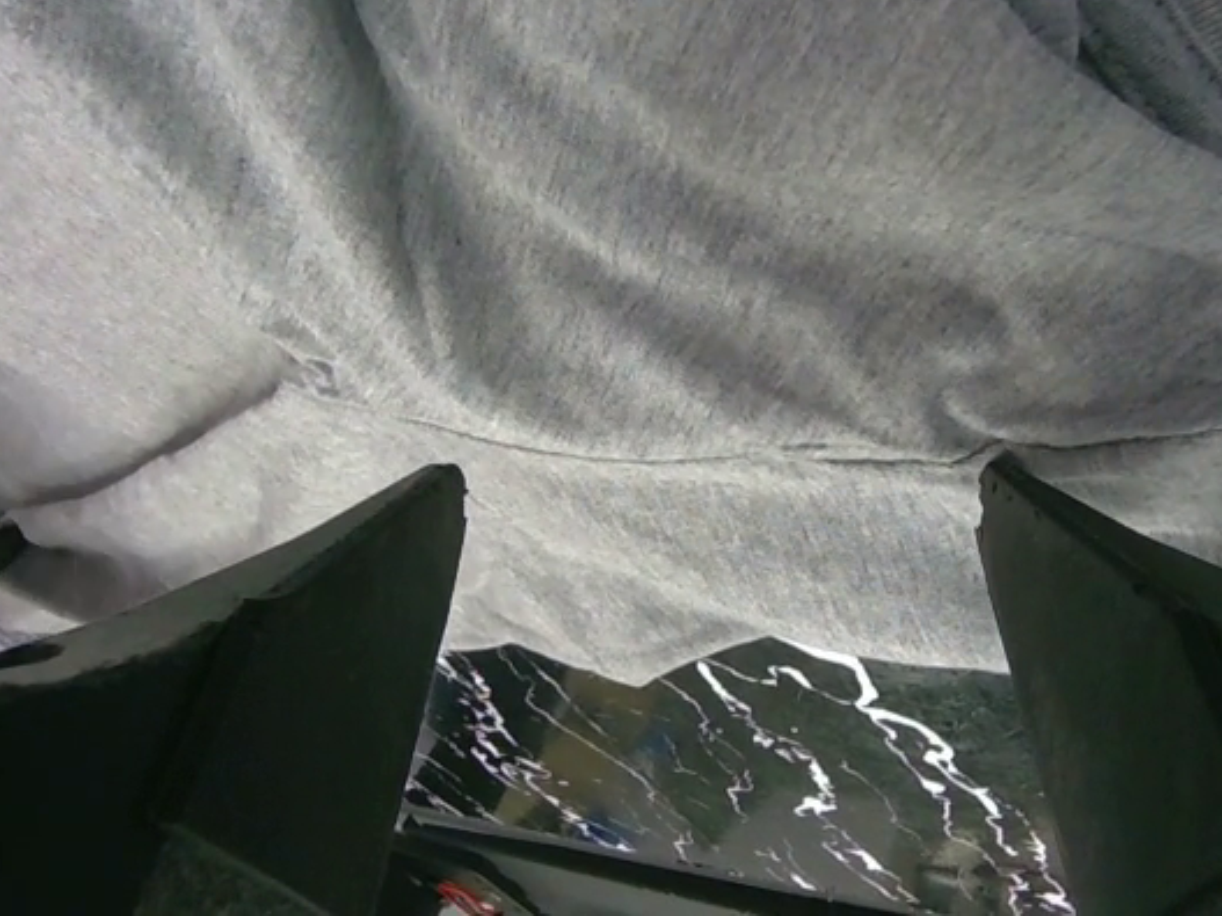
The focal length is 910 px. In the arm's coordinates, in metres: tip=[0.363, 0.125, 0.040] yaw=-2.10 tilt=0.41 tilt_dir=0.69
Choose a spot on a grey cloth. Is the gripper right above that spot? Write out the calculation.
Grey cloth: pixel (662, 168)
Spot straight below the gripper: (753, 416)
Offset right in the image: about -0.019 m
Offset up in the image: about 0.042 m
Image right, in the arm's axes = (cos(yaw), sin(yaw)) = (cos(-2.10), sin(-2.10)) = (-0.505, -0.863)
Image up, in the arm's axes = (-sin(yaw), cos(yaw)) = (0.863, -0.505)
Move = offset right * image right + offset up * image up = -0.019 * (-0.505, -0.863) + 0.042 * (0.863, -0.505) = (0.046, -0.005) m
New position = tip + move = (0.363, 0.125) + (0.046, -0.005) = (0.409, 0.120) m
Distance to move = sqrt(0.046^2 + (-0.005)^2) = 0.046 m
Lined up (within 0.02 m)? 0.046 >= 0.02, so no
